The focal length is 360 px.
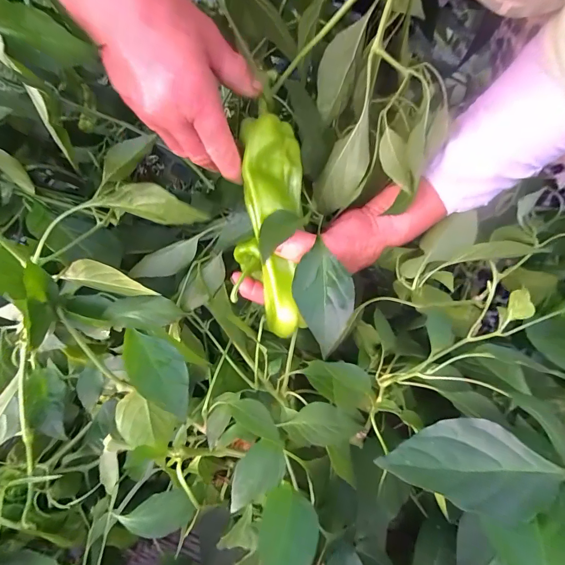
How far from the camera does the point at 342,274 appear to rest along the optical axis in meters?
0.263

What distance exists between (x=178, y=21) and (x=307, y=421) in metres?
0.300

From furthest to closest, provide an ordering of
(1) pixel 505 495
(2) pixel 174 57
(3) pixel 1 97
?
(3) pixel 1 97
(2) pixel 174 57
(1) pixel 505 495

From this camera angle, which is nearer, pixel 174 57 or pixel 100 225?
pixel 174 57

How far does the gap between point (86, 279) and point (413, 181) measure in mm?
269

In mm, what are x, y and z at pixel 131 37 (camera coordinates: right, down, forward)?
(-93, -150, 223)

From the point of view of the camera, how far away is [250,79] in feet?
0.901

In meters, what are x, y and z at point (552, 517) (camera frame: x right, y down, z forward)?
(0.141, 0.123, 0.190)

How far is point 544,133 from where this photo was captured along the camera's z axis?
0.278 meters

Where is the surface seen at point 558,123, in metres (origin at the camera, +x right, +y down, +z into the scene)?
(0.207, -0.119, 0.273)

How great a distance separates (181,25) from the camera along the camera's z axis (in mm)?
225

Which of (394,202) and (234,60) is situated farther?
(394,202)

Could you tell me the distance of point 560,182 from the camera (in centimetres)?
37.5

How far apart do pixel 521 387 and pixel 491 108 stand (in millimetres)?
250

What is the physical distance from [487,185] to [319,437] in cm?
24.5

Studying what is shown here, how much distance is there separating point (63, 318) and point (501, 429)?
0.318 metres

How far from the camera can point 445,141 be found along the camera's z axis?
0.971 ft

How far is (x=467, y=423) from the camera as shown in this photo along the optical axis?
0.728 feet

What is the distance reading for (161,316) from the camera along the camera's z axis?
0.928ft

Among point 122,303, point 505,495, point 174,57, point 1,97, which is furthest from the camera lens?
point 1,97

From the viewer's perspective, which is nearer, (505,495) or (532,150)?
(505,495)

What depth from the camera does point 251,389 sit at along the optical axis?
1.128 feet

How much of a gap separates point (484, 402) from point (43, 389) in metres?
0.347
